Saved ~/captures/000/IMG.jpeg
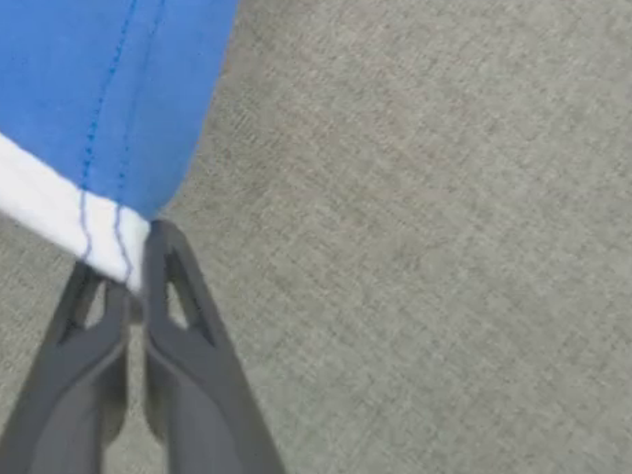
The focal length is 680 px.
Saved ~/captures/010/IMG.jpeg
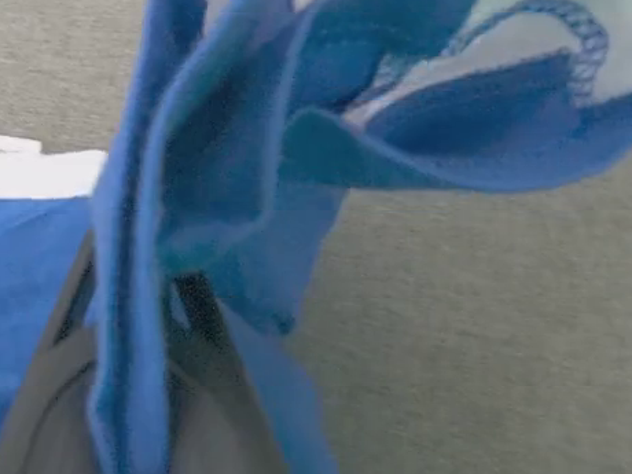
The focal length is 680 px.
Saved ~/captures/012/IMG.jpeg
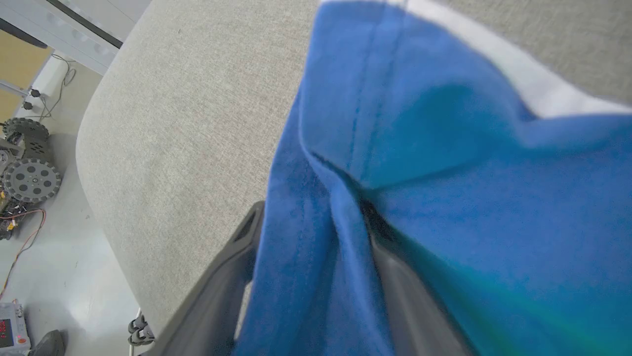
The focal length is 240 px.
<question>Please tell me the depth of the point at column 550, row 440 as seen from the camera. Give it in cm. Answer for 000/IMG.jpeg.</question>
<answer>18.9 cm.</answer>
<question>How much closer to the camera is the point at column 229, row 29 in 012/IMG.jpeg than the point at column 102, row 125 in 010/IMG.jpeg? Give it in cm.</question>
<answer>3.6 cm.</answer>
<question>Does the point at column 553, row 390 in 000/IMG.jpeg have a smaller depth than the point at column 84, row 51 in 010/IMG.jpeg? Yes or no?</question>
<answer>Yes.</answer>
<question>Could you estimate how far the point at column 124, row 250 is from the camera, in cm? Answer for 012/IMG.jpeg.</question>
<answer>18.6 cm.</answer>
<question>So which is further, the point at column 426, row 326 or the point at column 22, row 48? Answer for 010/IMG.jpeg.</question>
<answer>The point at column 22, row 48.</answer>
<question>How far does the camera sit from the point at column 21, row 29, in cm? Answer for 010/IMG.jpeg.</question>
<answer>25.5 cm.</answer>
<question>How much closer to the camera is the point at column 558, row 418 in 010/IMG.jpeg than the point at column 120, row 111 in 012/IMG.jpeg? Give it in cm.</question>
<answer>4.8 cm.</answer>
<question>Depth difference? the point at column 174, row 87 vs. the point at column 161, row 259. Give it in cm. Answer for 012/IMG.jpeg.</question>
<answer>4.0 cm.</answer>
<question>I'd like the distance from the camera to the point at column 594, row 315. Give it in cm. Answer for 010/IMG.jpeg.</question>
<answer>20.0 cm.</answer>
